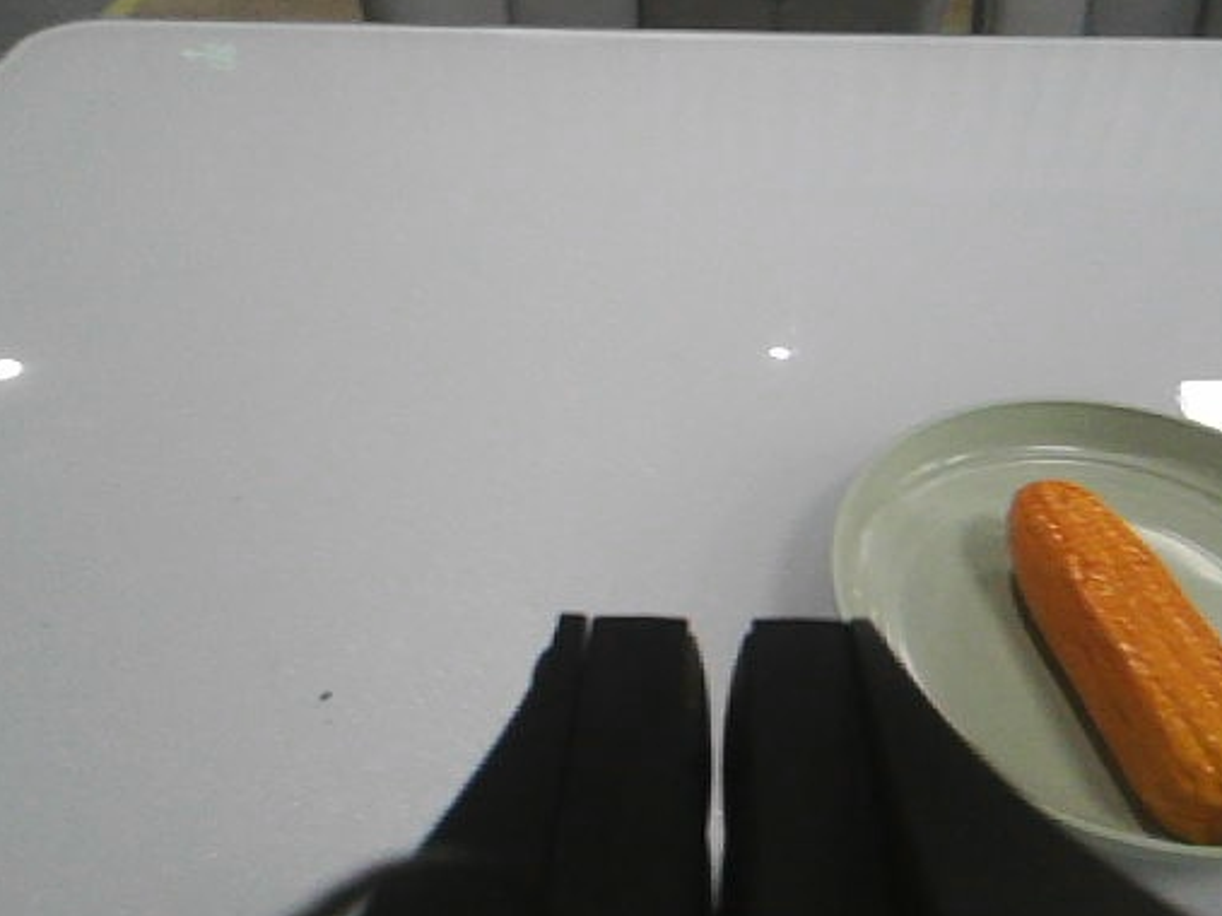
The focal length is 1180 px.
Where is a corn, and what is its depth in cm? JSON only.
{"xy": [1203, 748], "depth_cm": 32.8}
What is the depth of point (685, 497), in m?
0.460
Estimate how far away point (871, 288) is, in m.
0.583
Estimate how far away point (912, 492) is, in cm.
44.3
